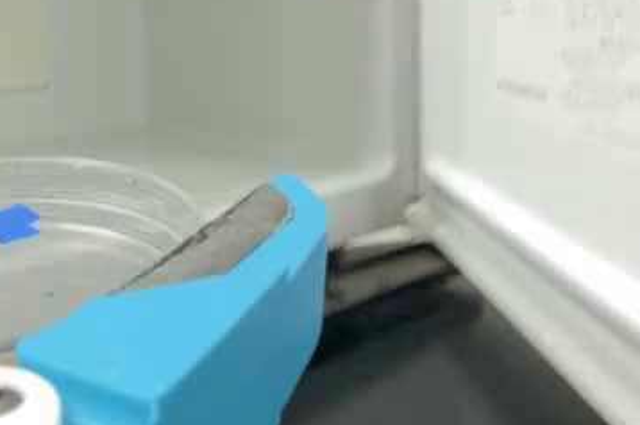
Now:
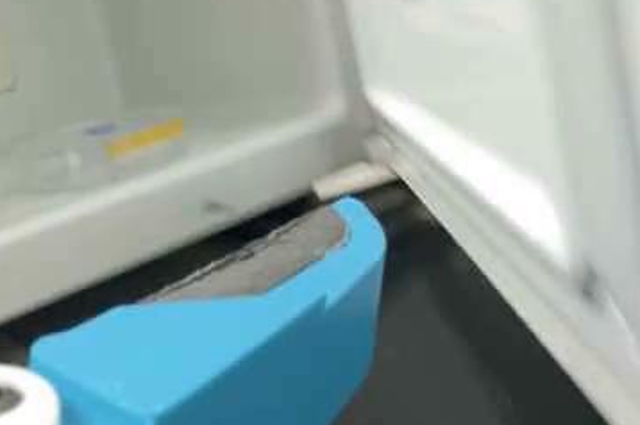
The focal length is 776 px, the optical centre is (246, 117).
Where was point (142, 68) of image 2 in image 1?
[173, 91]
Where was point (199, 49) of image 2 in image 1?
[242, 84]
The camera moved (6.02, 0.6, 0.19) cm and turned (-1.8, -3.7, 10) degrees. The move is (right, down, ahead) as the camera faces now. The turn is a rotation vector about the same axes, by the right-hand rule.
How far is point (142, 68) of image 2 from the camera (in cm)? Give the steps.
Match in image 1: (173, 91)
Lens distortion: small
With the camera's turn undone = (173, 91) rotated by (1.8, 3.7, -10) degrees = (217, 76)
Parallax in x = 217 − 142 = 75 px
Pixels from centre = 217 − 246 = -29 px
Depth = (focal length × move right − pixels from centre × move ahead) ÷ parallax = (776 × 6.02 − (-29) × 0.19) ÷ 75 = (4671.52 − (-5.51)) ÷ 75 = 4677.03 ÷ 75 = 62.4 cm
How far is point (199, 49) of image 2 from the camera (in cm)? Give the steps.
Match in image 1: (242, 84)
Lens distortion: small
With the camera's turn undone = (242, 84) rotated by (1.8, 3.7, -10) degrees = (284, 56)
Parallax in x = 284 − 199 = 85 px
Pixels from centre = 284 − 246 = 38 px
Depth = (focal length × move right − pixels from centre × move ahead) ÷ parallax = (776 × 6.02 − 38 × 0.19) ÷ 85 = (4671.52 − 7.22) ÷ 85 = 4664.3 ÷ 85 = 54.9 cm
